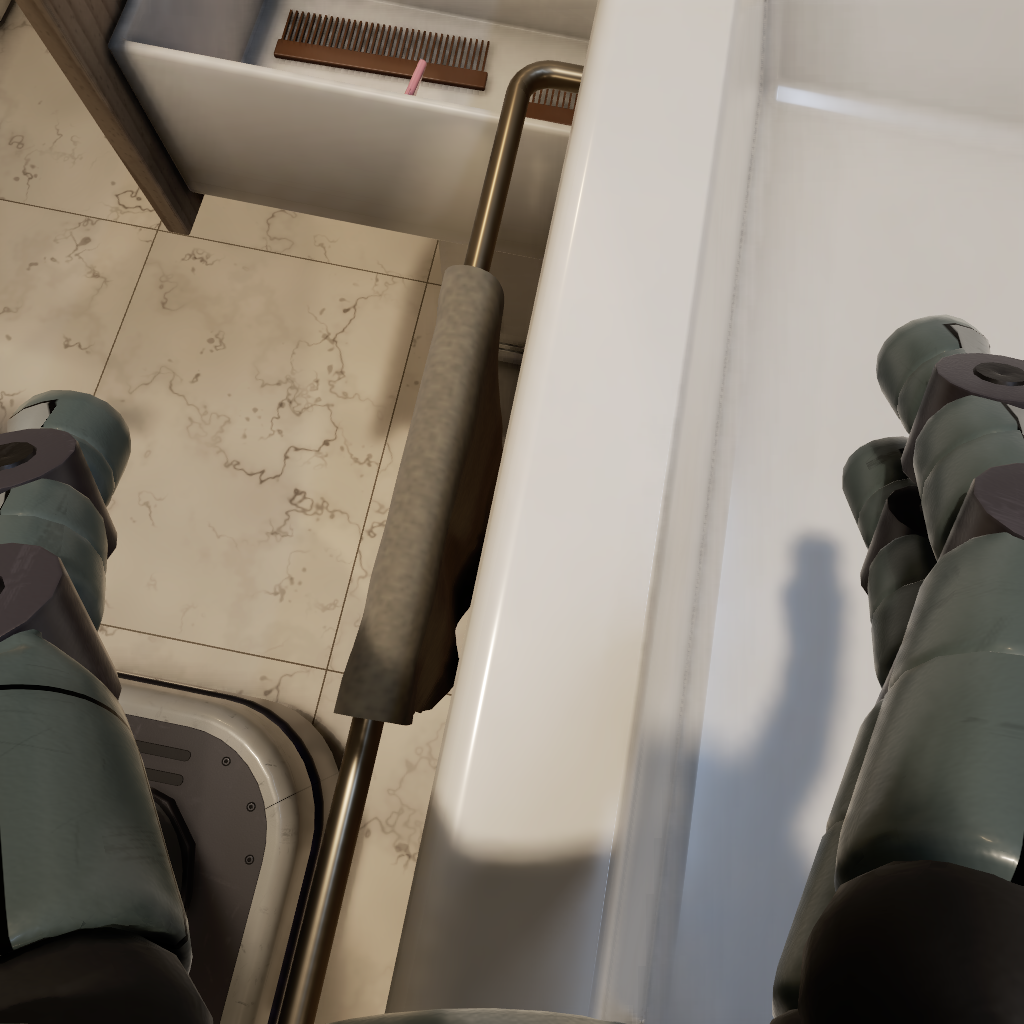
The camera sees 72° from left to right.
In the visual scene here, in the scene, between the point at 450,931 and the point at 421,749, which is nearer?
the point at 450,931

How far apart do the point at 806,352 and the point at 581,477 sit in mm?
160

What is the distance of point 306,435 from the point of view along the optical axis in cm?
102.3

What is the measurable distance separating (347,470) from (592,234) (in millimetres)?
883

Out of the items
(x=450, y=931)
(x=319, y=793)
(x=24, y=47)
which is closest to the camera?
(x=450, y=931)

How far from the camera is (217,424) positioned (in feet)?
3.353

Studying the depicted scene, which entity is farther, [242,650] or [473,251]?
[242,650]

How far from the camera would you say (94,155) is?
1133 millimetres

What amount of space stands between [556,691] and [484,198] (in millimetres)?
176

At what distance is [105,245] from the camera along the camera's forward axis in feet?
3.579

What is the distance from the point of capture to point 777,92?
0.294 meters

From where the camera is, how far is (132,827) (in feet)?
0.197

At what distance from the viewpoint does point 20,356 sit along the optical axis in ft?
3.402

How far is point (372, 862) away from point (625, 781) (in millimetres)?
861

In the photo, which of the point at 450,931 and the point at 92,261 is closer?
the point at 450,931

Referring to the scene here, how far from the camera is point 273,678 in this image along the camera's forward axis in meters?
0.932

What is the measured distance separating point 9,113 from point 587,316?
142.7 centimetres

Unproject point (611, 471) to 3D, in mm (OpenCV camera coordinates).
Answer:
(21, -9, 151)

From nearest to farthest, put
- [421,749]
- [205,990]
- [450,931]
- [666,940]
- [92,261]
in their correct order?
[450,931]
[666,940]
[205,990]
[421,749]
[92,261]

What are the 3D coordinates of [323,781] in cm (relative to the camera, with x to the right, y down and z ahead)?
(-21.0, 30.1, 78.7)

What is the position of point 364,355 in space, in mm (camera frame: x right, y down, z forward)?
(-222, -235, 1060)

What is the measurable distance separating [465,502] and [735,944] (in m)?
0.164

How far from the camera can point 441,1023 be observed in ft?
0.123
